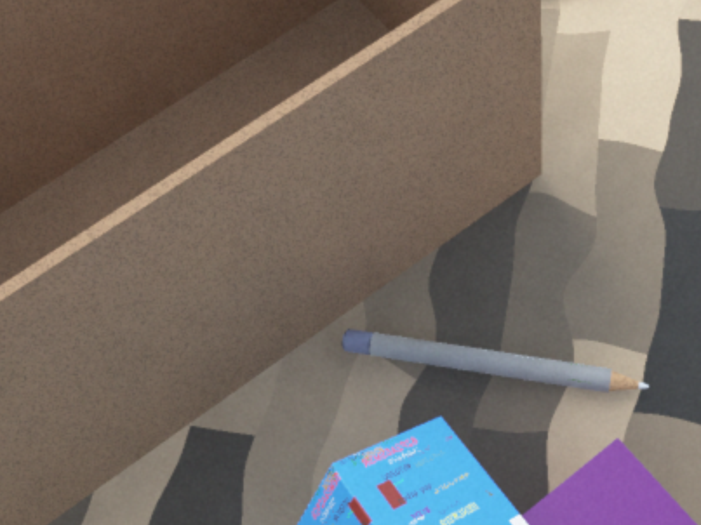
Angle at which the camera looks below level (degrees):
61
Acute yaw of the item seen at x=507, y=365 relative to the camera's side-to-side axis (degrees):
14
